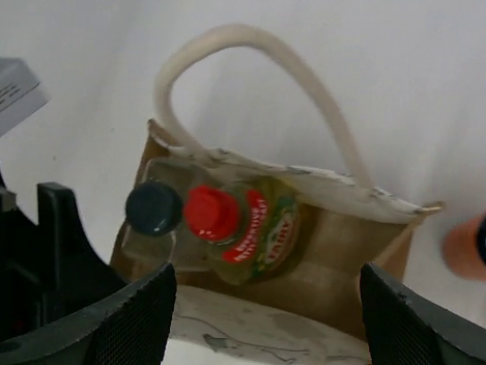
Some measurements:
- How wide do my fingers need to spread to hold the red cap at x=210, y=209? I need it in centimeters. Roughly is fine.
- 3 centimetres
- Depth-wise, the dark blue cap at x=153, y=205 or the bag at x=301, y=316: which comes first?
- The dark blue cap
